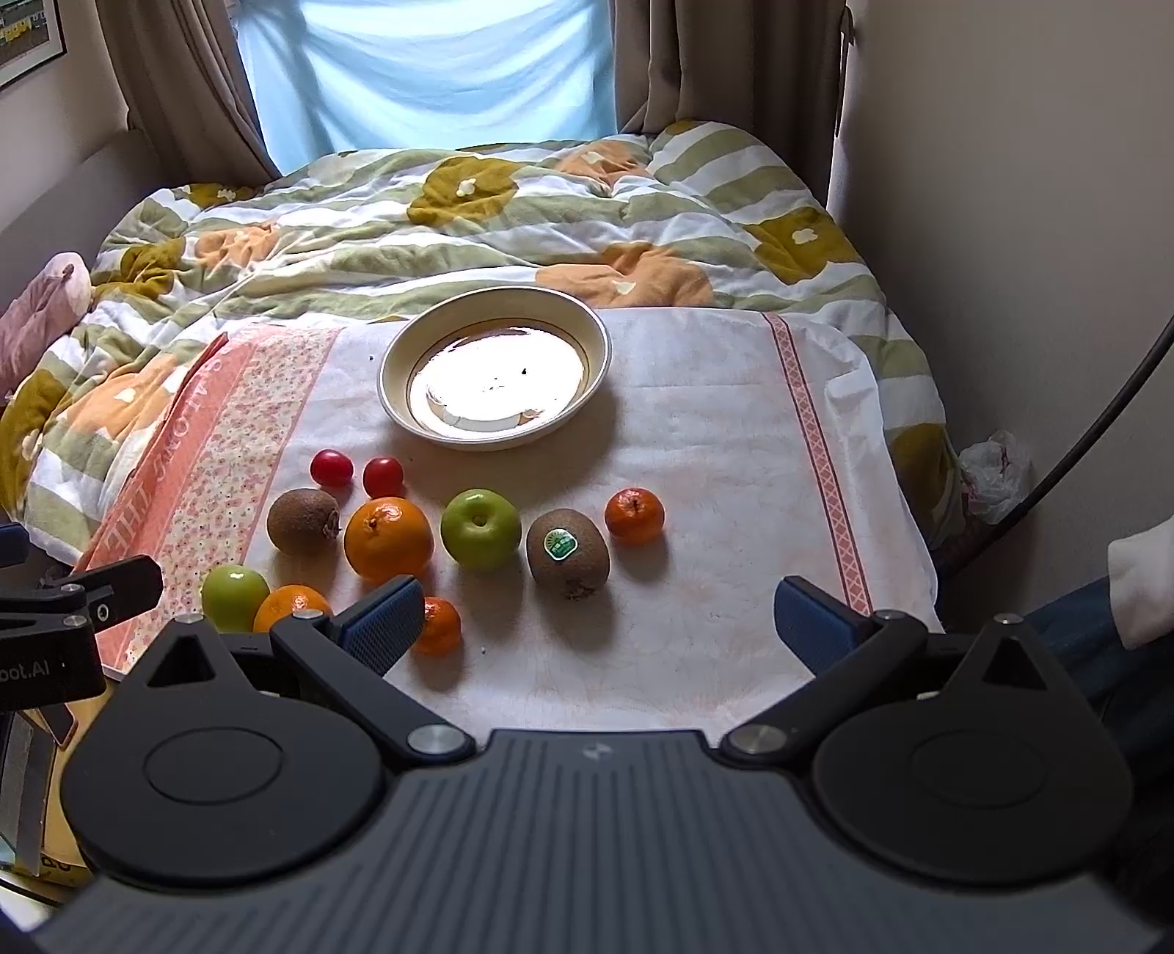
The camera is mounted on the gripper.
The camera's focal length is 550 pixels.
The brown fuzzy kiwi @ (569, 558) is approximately 48 mm in width.
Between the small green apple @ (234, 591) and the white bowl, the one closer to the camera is the small green apple.
